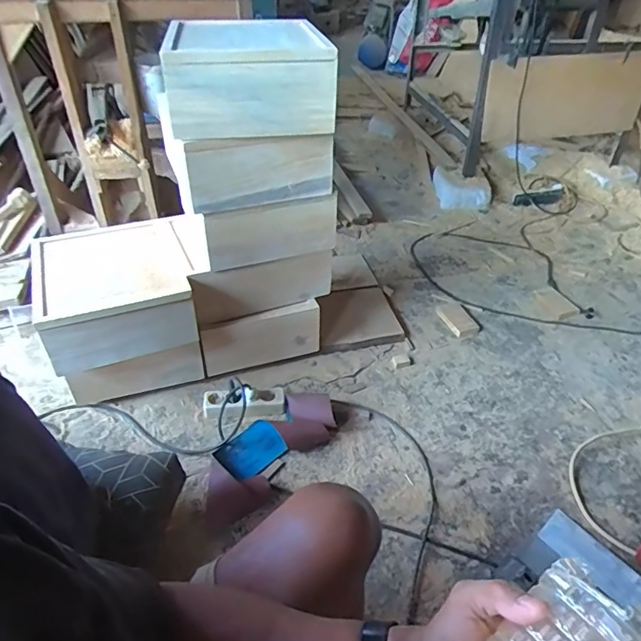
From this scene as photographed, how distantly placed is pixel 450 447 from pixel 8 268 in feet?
4.399

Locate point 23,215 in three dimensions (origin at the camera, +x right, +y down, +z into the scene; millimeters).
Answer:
(-903, -320, 1515)

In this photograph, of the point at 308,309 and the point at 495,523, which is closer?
the point at 495,523

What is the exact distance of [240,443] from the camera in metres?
1.088

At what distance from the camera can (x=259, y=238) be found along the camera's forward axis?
1085 mm

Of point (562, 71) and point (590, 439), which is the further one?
point (562, 71)

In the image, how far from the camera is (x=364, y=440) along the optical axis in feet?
3.684

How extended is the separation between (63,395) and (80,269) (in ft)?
1.045

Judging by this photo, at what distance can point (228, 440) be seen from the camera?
107.8 centimetres

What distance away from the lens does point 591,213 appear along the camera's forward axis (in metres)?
1.868

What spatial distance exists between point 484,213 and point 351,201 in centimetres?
49.9

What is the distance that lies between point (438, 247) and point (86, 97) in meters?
1.199

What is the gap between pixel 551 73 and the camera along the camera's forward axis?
172.7 cm

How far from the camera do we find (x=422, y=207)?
1.935 metres

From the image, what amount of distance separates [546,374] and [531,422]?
17.5 centimetres

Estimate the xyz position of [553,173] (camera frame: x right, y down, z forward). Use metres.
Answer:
(0.953, -0.599, 2.039)

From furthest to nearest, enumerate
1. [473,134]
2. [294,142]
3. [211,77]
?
[473,134] → [294,142] → [211,77]

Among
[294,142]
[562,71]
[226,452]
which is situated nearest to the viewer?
[294,142]

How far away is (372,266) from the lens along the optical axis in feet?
5.336

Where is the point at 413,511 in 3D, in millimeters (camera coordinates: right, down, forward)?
(184, 379, 990)

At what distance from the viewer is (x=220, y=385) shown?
1226 mm

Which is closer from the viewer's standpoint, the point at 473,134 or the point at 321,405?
the point at 321,405

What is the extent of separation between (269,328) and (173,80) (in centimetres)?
57.6
